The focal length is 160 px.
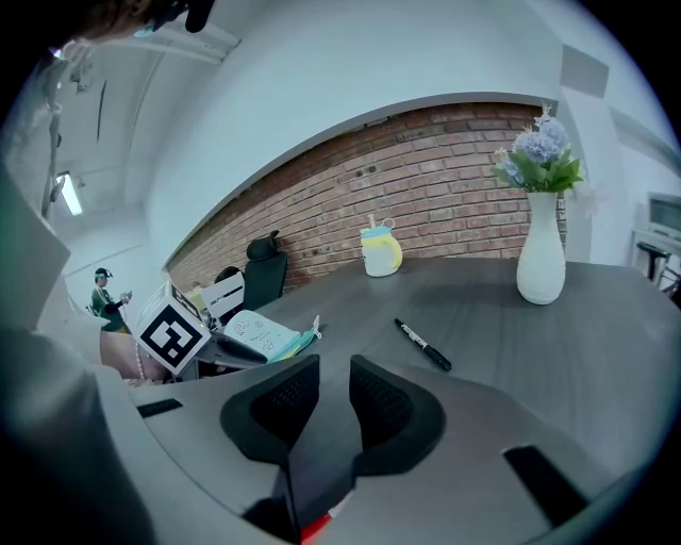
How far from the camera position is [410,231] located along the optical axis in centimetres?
76.9

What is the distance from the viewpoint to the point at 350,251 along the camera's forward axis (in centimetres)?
93.2

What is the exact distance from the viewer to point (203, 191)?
41.93 inches

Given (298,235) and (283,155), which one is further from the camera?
(298,235)

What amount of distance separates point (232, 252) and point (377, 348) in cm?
156.3

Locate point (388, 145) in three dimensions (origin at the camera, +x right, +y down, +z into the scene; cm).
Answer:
(26.2, -65.1, 64.9)

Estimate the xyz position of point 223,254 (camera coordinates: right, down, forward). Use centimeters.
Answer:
(-114.0, -21.2, 143.0)

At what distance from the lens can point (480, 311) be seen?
9.47 inches

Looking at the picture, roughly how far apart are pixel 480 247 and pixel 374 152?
727 millimetres

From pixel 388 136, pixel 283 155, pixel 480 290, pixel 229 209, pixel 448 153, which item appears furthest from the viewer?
pixel 229 209

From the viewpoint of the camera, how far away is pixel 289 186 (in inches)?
36.30

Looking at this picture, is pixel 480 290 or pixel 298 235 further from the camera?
pixel 298 235

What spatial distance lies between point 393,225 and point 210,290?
4.205 feet

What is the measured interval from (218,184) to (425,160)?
4.567ft

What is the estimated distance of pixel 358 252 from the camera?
0.916m

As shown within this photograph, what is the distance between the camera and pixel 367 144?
2.236 ft

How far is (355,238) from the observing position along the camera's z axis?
89.3 cm

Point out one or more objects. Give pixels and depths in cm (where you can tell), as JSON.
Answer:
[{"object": "ceiling strip", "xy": [69, 193]}, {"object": "brick wall", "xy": [427, 182], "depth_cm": 65.3}]
